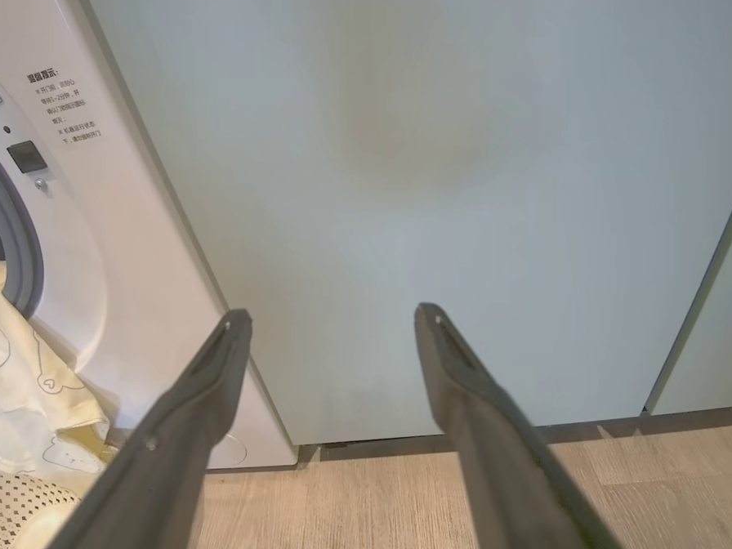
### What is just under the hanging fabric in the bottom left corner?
A white item with small dark holes, which looks like a basket, is just under the fabric.

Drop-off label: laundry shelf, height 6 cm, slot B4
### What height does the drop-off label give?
6 cm

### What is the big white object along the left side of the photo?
It is a front-loading washing machine.

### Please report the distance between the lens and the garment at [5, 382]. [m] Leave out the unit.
0.398

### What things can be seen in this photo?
Washing machine, patterned cloth, white holed item, pale blue-grey panels, wood-look floor, gripper fingers

